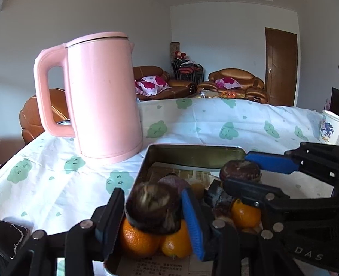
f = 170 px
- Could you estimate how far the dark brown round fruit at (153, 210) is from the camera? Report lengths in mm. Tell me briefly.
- The depth of the dark brown round fruit at (153, 210) is 100 mm.
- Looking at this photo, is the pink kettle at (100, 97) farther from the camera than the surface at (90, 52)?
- Yes.
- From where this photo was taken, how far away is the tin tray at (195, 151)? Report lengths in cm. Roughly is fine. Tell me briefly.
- The distance from the camera to the tin tray at (195, 151) is 26 cm.
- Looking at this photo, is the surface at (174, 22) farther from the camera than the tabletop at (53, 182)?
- Yes.
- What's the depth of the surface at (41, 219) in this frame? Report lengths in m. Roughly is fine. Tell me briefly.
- The camera sees the surface at (41, 219) at a depth of 0.16 m.
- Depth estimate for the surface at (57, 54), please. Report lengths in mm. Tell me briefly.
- The surface at (57, 54) has a depth from the camera of 199 mm.
